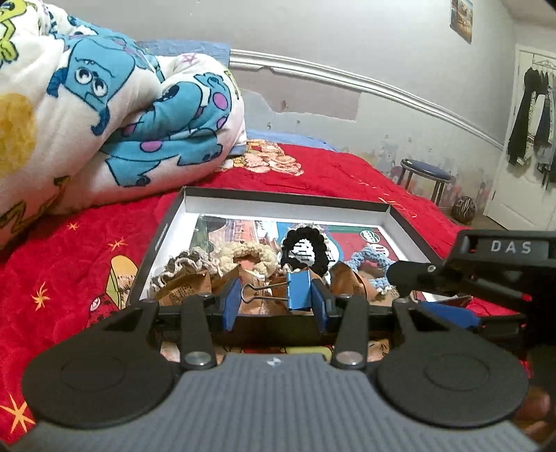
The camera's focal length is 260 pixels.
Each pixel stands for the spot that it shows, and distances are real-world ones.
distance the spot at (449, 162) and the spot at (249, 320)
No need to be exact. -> ~84 inches.
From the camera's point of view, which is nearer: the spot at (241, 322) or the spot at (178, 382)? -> The spot at (178, 382).
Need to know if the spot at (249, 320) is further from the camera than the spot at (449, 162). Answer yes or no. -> No.
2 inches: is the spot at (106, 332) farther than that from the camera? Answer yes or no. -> Yes.
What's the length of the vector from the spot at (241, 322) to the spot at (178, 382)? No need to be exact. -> ~5 inches.
